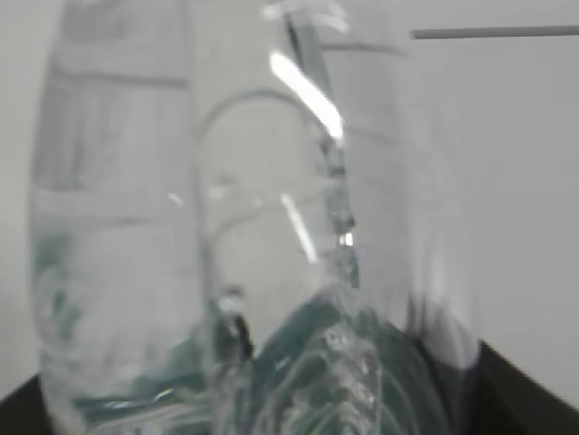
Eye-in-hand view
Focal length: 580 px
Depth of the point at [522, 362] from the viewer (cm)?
34.2
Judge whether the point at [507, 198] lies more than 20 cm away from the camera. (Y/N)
Y
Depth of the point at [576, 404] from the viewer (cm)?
32.7
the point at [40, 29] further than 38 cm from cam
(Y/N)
N
